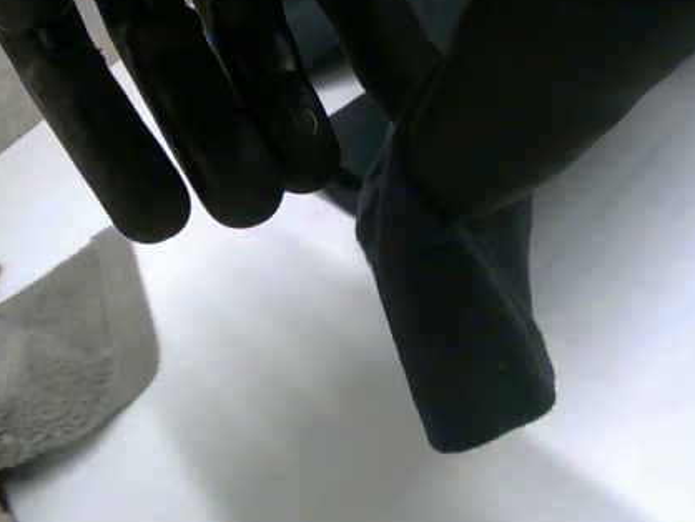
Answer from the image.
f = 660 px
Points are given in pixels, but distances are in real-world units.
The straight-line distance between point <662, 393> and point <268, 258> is 17.2 cm.
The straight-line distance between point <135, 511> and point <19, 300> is 17.9 cm.
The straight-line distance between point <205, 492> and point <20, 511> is 8.8 cm.
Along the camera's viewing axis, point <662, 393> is 18.3 cm out.
